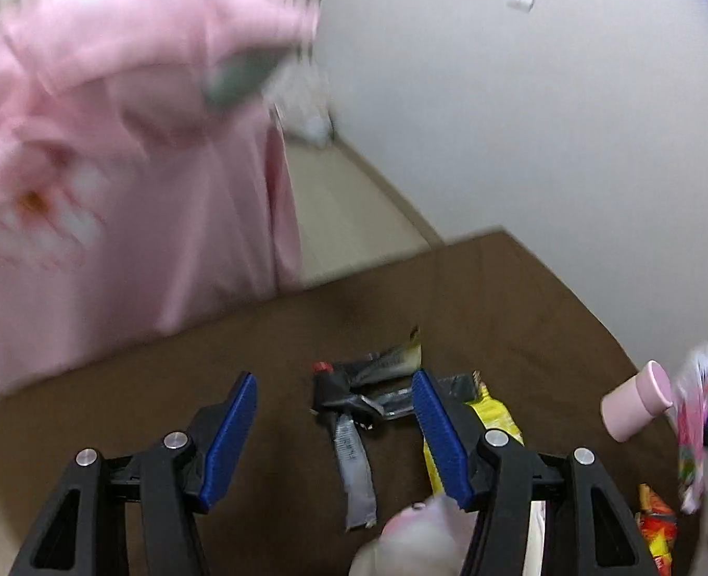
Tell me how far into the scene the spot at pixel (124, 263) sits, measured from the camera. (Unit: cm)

17.9 centimeters.

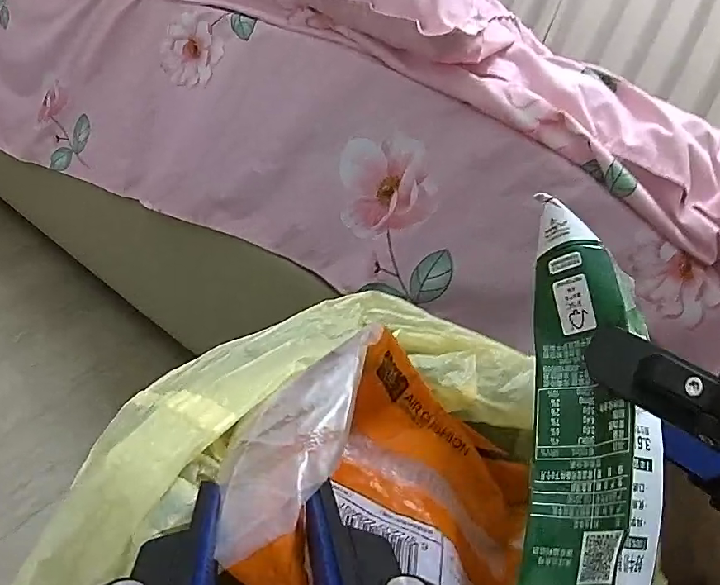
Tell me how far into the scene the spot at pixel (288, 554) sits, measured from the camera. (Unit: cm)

9.2 centimeters.

